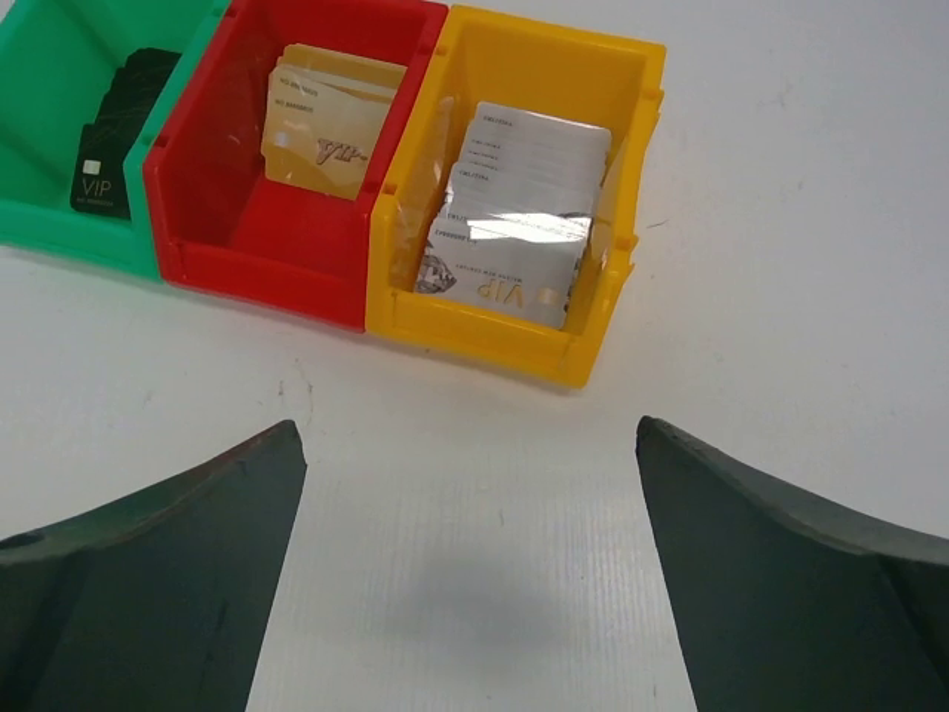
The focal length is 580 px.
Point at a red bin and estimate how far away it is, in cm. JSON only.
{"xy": [242, 236], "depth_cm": 35.5}
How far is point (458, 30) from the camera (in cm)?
30.6
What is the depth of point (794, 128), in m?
0.375
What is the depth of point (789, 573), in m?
0.079
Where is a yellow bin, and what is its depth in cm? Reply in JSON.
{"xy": [565, 73], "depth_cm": 32.2}
